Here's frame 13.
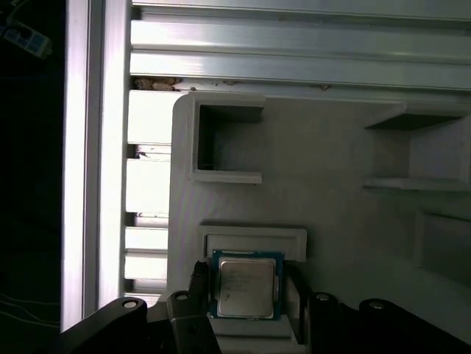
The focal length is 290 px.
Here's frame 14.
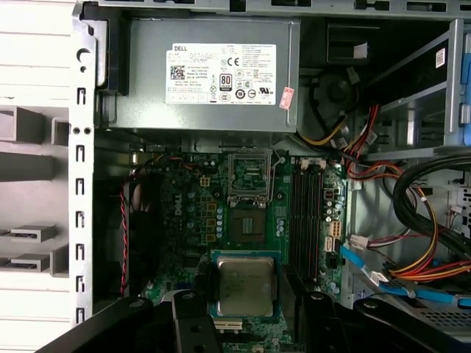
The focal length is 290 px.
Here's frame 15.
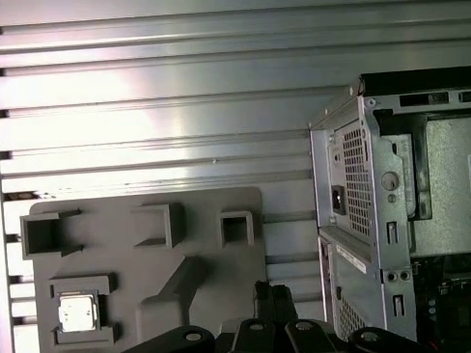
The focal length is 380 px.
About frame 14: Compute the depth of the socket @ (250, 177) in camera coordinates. 349 mm
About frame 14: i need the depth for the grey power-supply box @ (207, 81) 206 mm
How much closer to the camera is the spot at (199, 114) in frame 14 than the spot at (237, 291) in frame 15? 156 mm
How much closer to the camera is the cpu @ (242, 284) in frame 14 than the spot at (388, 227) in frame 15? 36 mm
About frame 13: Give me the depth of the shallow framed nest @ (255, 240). 156 mm
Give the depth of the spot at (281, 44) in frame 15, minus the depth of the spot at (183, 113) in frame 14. 159 mm
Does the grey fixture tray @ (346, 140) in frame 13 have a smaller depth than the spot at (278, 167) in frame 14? yep
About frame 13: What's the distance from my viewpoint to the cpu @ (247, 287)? 152 mm
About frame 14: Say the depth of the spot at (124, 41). 200 mm
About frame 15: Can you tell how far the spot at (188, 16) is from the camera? 369 mm
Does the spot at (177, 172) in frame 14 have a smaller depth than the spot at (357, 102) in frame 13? nope
